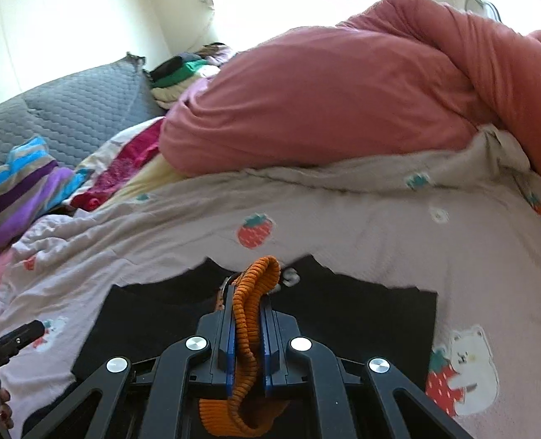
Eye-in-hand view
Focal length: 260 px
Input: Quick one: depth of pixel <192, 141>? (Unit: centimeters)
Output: about 51.3 centimeters
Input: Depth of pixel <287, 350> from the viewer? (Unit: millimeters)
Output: about 74 millimeters
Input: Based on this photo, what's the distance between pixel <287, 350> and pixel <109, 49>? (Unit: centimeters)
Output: about 229.4 centimeters
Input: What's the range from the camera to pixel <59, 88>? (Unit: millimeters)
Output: about 869 millimeters
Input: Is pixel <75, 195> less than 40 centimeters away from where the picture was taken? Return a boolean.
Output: false
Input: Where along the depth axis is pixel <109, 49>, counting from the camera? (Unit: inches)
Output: about 54.4 inches
